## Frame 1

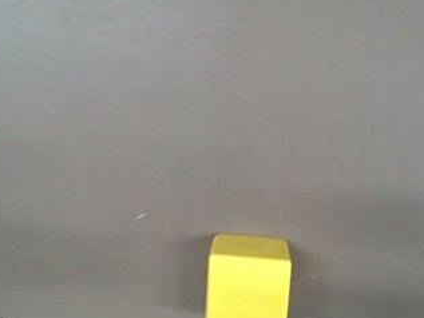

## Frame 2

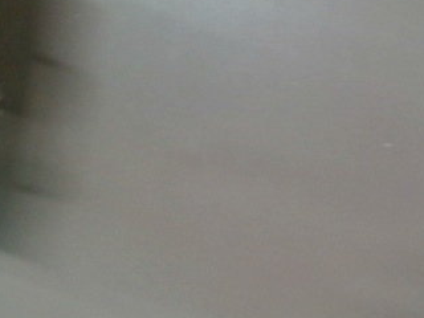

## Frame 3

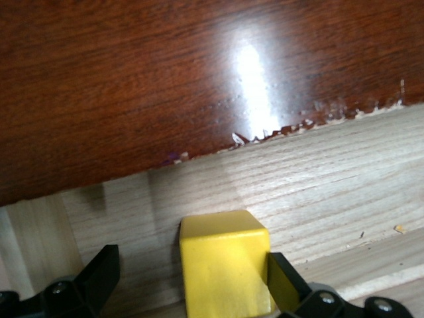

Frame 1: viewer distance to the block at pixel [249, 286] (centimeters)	32
